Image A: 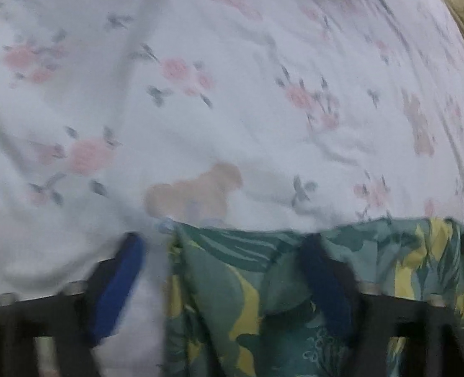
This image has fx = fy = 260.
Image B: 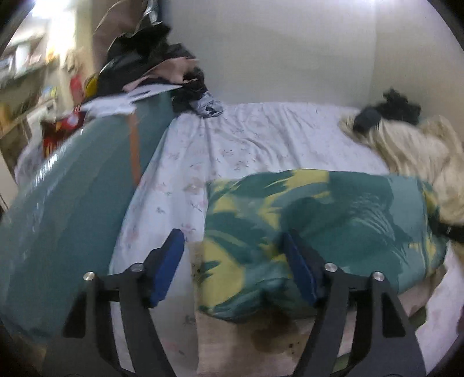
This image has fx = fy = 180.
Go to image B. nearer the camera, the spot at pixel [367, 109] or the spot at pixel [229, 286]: the spot at pixel [229, 286]
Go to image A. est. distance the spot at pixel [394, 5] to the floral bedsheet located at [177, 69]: 14.6in
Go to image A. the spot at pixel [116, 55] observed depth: 5.1in
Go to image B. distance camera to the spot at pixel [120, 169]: 12.2in
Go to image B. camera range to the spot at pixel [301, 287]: 2.8in
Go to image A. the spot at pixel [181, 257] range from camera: 4.7in
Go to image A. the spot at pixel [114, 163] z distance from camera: 4.7in
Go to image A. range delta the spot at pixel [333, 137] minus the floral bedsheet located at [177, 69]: 1.1in
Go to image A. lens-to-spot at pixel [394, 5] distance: 10.2in
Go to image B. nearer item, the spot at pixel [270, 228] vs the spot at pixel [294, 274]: the spot at pixel [294, 274]
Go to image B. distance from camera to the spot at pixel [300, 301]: 3.2in
